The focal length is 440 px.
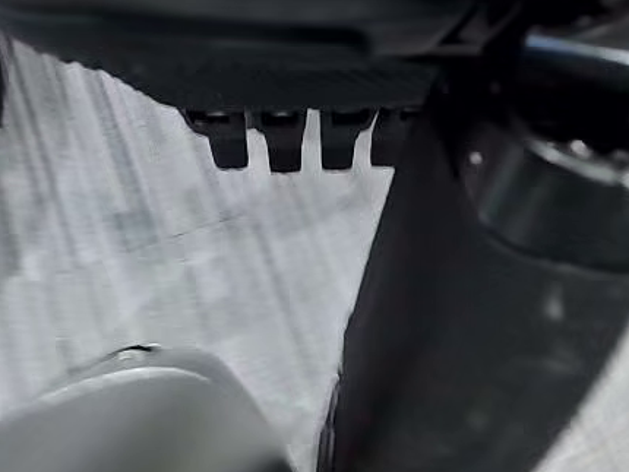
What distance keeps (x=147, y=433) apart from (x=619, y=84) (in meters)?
0.12

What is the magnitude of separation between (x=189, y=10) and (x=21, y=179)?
728 millimetres

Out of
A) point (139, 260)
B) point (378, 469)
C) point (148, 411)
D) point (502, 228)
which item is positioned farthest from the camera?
point (139, 260)

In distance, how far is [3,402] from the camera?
1.888ft

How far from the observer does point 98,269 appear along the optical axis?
2.068 ft

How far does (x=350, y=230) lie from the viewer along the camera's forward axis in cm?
68.8

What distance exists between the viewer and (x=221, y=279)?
0.65 m

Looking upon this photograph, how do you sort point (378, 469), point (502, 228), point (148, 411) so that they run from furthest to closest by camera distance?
1. point (148, 411)
2. point (378, 469)
3. point (502, 228)

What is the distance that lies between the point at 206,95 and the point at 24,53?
80.1 centimetres

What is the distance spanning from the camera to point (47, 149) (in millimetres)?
662

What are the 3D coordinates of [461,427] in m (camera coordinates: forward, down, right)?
(0.065, 0.028, 0.021)

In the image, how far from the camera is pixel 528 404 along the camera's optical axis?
0.199ft

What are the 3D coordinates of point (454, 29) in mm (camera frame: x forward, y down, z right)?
(53, -25, 17)

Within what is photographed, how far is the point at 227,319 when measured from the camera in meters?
0.64

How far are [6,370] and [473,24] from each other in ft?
2.33

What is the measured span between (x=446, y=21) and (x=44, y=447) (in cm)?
12.2

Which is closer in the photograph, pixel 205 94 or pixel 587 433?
pixel 205 94

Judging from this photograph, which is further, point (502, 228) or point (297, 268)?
point (297, 268)

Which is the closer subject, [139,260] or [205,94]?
[205,94]

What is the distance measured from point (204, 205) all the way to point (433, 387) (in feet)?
2.10

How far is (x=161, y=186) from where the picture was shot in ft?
2.20

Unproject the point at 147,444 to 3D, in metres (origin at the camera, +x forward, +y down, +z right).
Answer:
(0.112, 0.052, -0.042)

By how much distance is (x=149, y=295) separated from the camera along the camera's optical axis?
0.63 m
